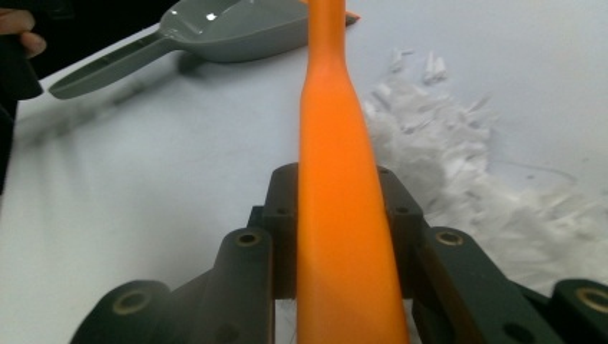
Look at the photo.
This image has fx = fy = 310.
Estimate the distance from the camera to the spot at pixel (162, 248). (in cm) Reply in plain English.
17 cm or so.

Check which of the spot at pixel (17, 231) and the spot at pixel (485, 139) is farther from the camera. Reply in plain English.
The spot at pixel (17, 231) is deeper.

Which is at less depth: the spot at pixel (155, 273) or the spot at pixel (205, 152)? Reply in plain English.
The spot at pixel (155, 273) is in front.

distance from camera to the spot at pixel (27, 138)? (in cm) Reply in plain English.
30 cm.

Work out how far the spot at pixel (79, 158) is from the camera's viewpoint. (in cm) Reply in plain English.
25 cm or so.

